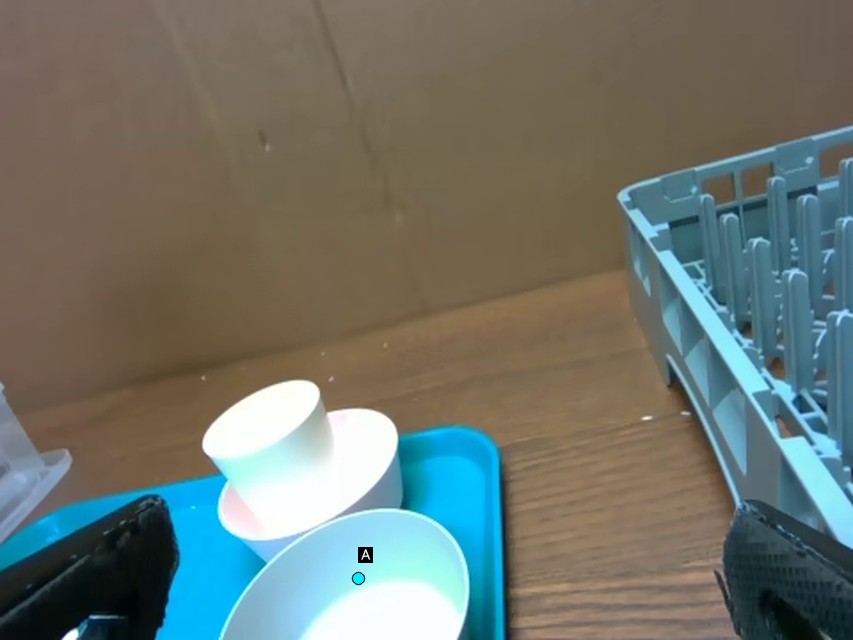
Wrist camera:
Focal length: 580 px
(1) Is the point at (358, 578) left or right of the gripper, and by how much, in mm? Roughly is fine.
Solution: Left by 50 millimeters
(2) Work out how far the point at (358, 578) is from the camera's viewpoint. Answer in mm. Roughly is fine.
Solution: 313 millimeters
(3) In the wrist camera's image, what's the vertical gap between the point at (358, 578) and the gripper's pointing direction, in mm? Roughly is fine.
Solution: Down by 188 millimeters
